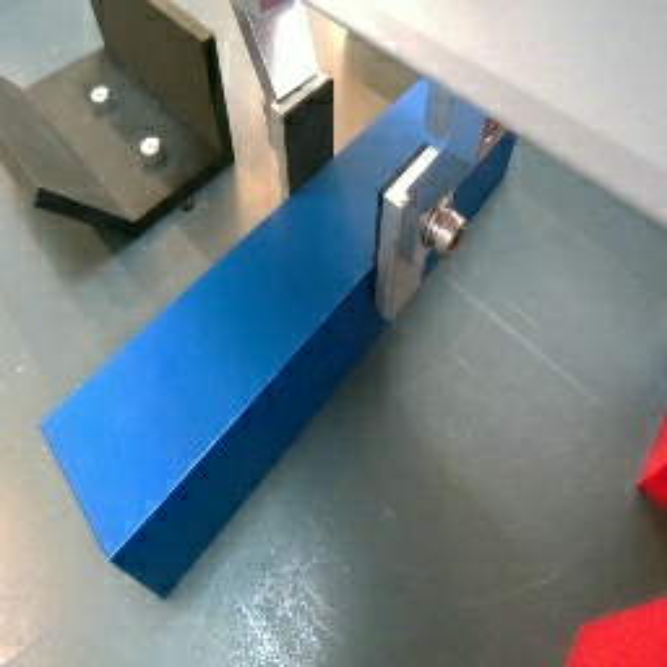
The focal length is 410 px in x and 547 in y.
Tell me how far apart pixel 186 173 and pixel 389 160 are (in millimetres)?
97

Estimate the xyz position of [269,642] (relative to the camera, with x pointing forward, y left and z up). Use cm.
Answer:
(11.4, 1.6, -6.6)

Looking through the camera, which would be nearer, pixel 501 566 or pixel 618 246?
pixel 501 566

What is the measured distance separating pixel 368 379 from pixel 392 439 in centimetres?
1.9

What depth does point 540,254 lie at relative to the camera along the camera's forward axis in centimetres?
17.8

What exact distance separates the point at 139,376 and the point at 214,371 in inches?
0.91

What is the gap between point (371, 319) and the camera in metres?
0.150

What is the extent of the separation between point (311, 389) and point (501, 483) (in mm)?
67

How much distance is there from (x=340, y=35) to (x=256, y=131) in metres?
0.091

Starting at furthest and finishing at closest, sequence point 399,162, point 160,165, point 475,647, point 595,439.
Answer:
1. point 160,165
2. point 399,162
3. point 595,439
4. point 475,647

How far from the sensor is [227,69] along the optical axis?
0.806 feet

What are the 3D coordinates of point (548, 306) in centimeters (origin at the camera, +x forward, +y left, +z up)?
(16.5, -9.1, 0.8)

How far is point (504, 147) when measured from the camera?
18.8 centimetres

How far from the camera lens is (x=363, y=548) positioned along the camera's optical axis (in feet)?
0.410

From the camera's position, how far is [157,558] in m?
0.110

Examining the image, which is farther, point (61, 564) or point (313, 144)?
point (313, 144)

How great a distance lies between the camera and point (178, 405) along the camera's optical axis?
0.120 metres

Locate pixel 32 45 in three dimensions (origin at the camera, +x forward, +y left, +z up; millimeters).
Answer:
(261, 190, 140)

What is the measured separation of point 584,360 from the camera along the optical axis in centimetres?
15.4

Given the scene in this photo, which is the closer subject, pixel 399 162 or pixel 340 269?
pixel 340 269

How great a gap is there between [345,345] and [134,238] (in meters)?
0.107

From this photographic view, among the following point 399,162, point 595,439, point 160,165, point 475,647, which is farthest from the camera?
point 160,165

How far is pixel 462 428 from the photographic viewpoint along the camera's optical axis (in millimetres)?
142
